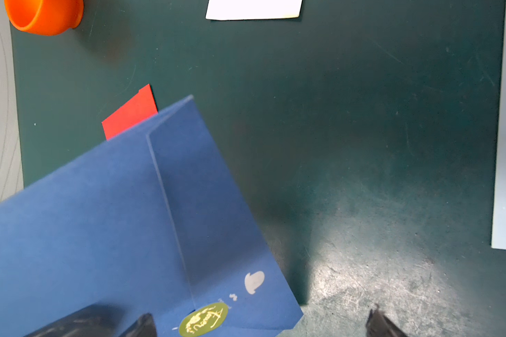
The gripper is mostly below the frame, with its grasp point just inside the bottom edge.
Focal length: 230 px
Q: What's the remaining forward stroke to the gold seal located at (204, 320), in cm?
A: about 3.2 cm
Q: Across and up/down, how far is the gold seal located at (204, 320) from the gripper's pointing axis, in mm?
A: 33 mm left, 39 mm down
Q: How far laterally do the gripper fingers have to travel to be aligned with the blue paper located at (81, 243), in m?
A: 0.061 m left
